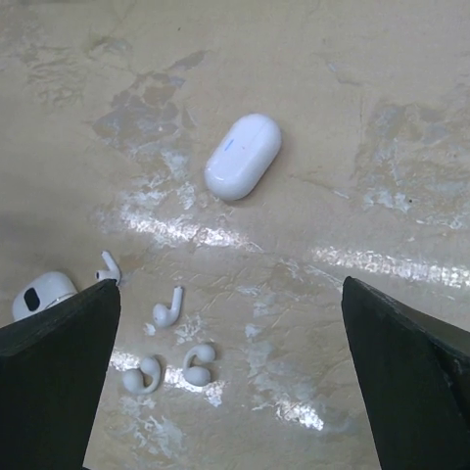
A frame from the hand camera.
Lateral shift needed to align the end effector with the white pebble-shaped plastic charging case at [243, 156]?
right 0.3 in
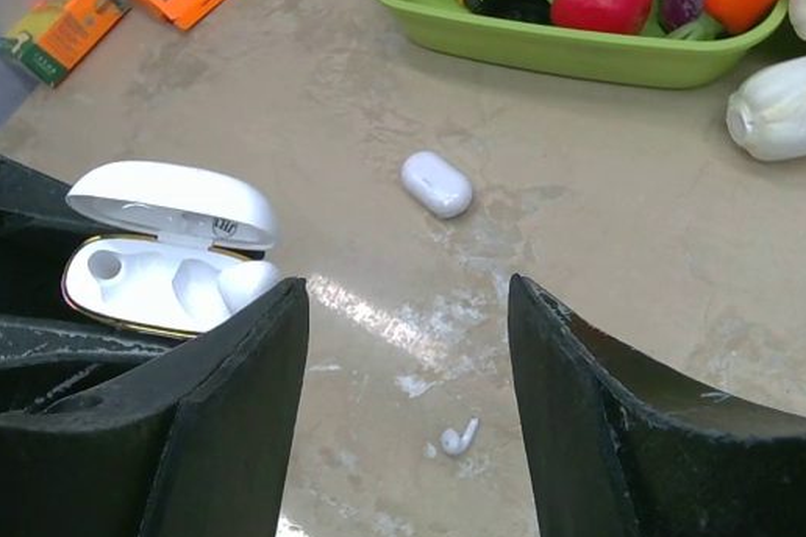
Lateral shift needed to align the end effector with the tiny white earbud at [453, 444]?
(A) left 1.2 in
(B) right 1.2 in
B
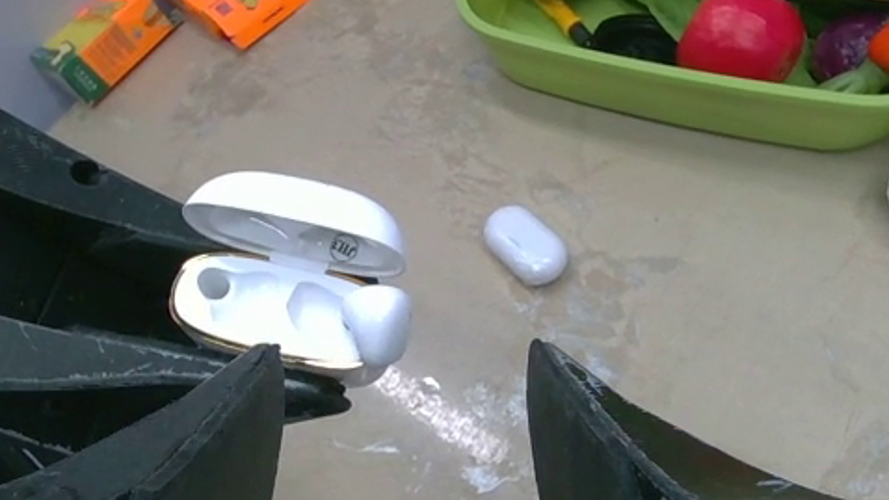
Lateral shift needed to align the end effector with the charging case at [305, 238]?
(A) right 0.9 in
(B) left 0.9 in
B
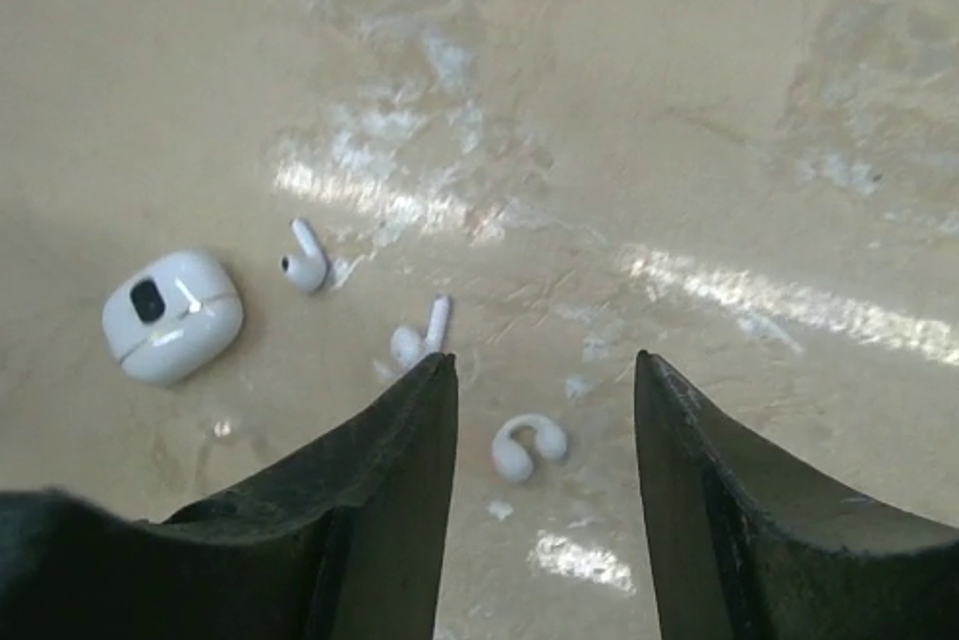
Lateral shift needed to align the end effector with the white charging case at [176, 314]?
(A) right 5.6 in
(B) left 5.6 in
B
